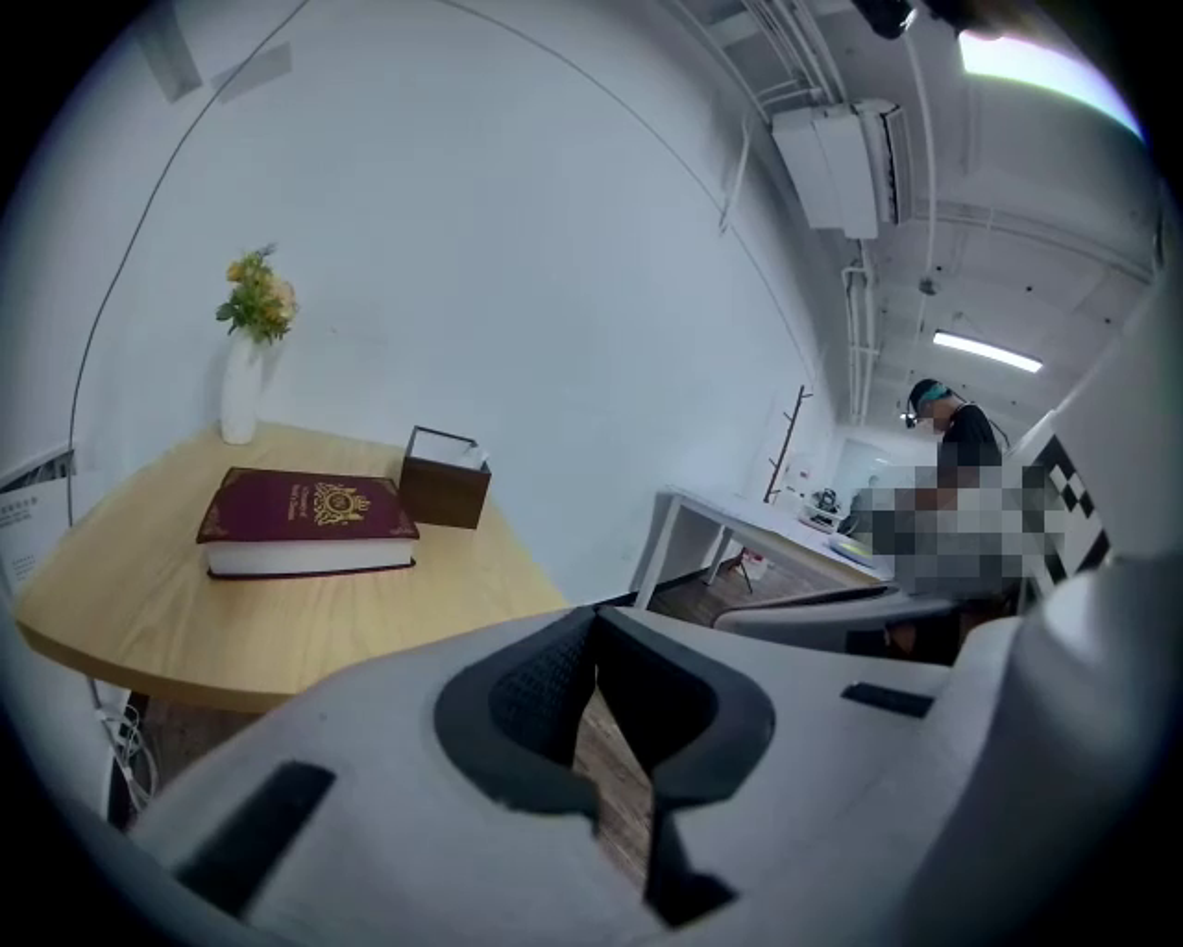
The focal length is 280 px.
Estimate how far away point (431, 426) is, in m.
0.644
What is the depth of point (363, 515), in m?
0.257
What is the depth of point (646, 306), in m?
0.919
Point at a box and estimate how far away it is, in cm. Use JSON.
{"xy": [444, 479], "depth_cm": 36.5}
